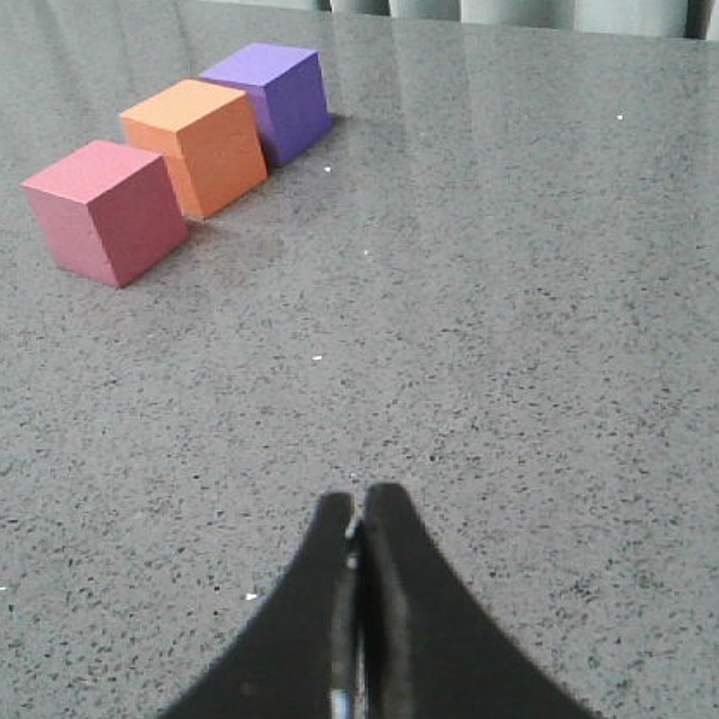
The pink cube near 106,209 width? The pink cube near 106,209: about 3.3 in.
What's the distance to the pink cube near 106,209 from the camera position? Approximately 18.8 in.
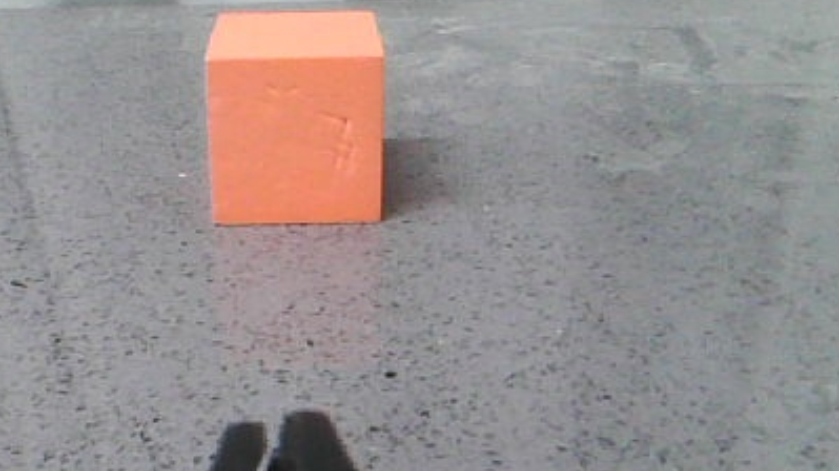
The orange cube near 295,78 width? The orange cube near 295,78: about 2.3 in.
What's the distance to the orange cube near 295,78 from the camera position? Approximately 13.5 in.
